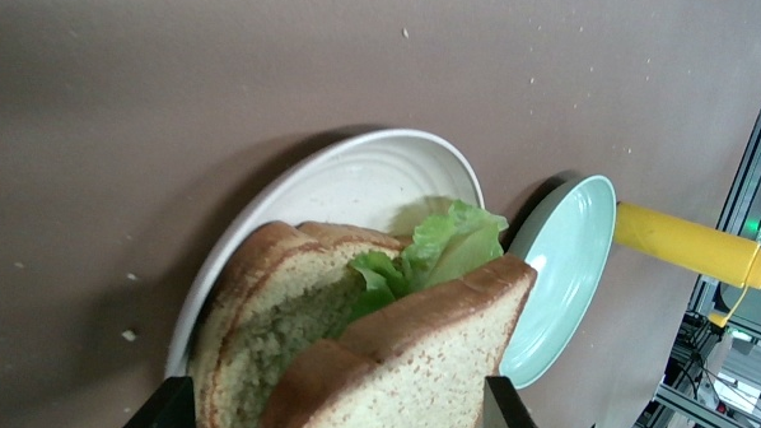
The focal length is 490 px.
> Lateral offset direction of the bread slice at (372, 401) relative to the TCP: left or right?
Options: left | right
right
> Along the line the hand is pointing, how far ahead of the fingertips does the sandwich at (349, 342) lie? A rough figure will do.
1 cm
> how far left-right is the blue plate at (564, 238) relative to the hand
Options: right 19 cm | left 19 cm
right 19 cm
